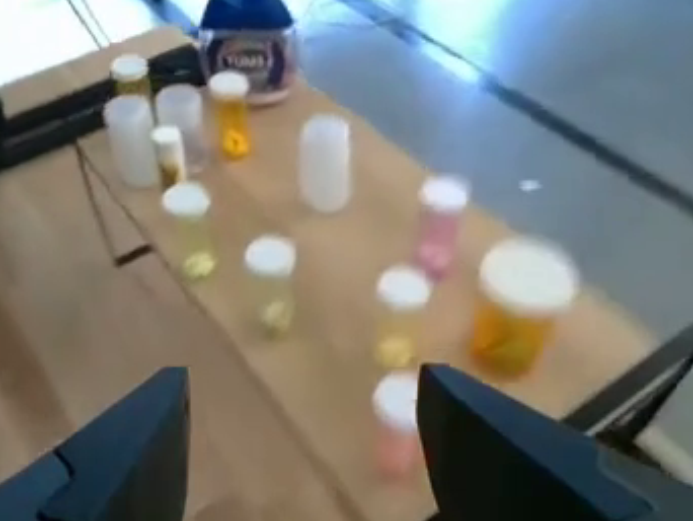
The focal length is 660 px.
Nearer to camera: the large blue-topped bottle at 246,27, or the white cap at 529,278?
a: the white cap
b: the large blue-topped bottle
a
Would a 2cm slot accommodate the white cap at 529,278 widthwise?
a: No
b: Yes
a
